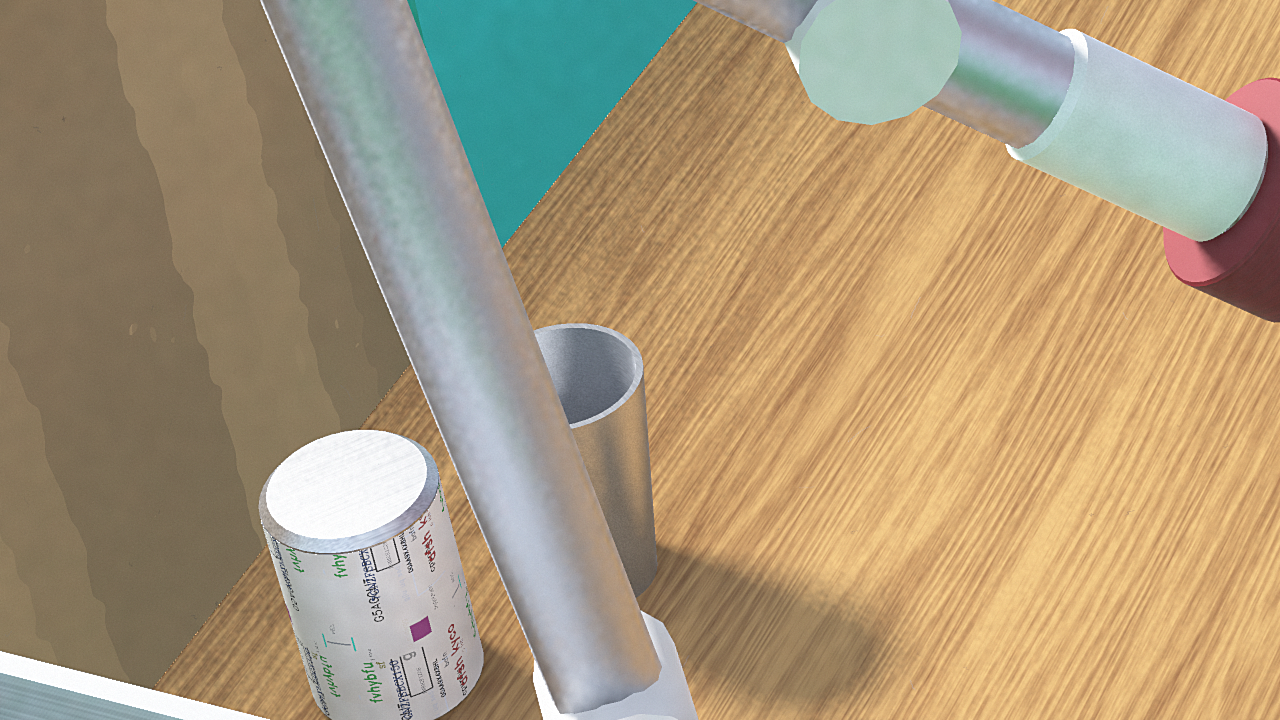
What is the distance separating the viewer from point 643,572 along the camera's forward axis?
1434mm

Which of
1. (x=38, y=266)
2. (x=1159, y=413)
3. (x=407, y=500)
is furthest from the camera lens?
(x=38, y=266)

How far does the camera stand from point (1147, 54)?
169.4 cm

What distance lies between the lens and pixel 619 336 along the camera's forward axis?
4.596ft

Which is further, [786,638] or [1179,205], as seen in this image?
[786,638]

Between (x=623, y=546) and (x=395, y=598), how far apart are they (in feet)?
0.37

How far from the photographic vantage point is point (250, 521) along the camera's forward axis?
2.02 m

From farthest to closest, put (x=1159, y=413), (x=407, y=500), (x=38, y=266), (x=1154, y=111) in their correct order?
(x=38, y=266), (x=1159, y=413), (x=407, y=500), (x=1154, y=111)

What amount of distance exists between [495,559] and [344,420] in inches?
38.54

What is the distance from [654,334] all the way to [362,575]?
286 mm

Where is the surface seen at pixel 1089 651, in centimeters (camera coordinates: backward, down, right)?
(-137.2, 11.9, 18.4)

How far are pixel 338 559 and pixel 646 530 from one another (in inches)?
6.05

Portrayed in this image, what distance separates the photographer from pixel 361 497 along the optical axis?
4.415 ft

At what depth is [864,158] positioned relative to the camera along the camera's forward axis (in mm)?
1661

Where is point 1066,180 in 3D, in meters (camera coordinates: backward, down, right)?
(-1.095, -0.058, 0.139)

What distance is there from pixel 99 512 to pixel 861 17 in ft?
3.08

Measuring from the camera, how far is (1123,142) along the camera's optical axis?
1078 millimetres

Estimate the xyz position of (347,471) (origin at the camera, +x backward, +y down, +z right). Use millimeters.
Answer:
(-1360, 45, -118)

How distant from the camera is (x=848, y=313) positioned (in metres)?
1.57

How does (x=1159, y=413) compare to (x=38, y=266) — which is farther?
(x=38, y=266)

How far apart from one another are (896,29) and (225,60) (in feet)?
3.04

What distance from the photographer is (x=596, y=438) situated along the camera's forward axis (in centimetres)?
136.7
